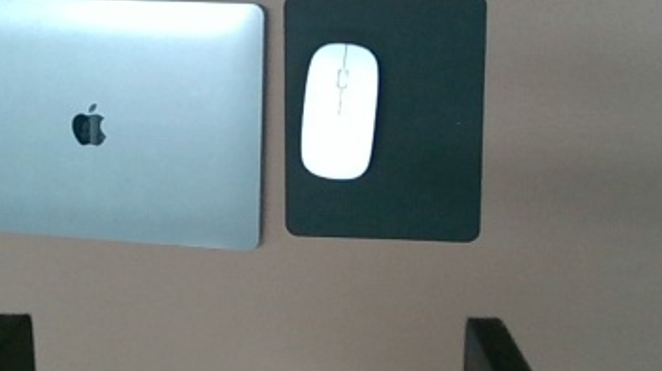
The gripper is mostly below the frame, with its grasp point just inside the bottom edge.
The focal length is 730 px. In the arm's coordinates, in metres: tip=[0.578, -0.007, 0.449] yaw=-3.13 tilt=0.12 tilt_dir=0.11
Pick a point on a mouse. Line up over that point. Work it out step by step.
Mouse: at (338, 112)
Where the gripper would land: (345, 101)
Offset right in the image ≈ -0.006 m
Offset up in the image ≈ -0.008 m
Image right, in the arm's axes = (cos(yaw), sin(yaw)) = (cos(-3.13), sin(-3.13)) = (-1.000, -0.012)
Image up, in the arm's axes = (-sin(yaw), cos(yaw)) = (0.012, -1.000)
Move = offset right × image right + offset up × image up = -0.006 × (-1.000, -0.012) + (-0.008) × (0.012, -1.000) = (0.006, 0.008) m
Target = tip + move = (0.578, -0.007) + (0.006, 0.008) = (0.584, 0.001) m
Length of the move = √(0.006² + 0.008²) = 0.010 m
Lined up before moving (within 0.02 m)? 0.010 < 0.02, so yes
